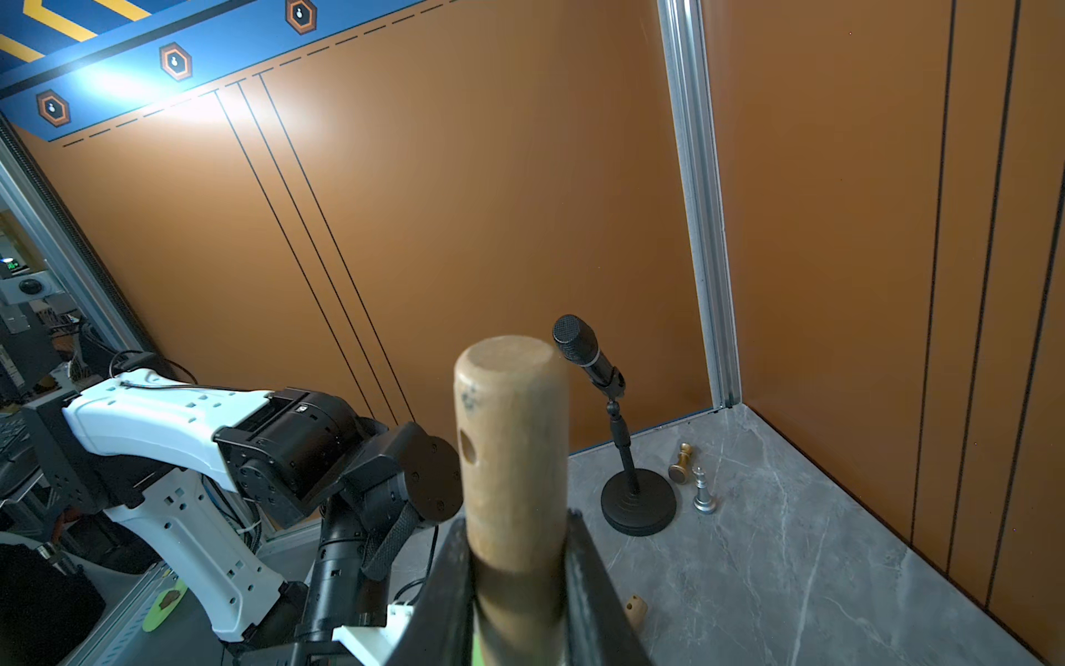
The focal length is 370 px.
1. Would the round stand go between two walls 200 mm apart? Return a boolean.
True
2. Need depth of the round stand from the camera. I need it in mm. A rough figure will do.
559 mm
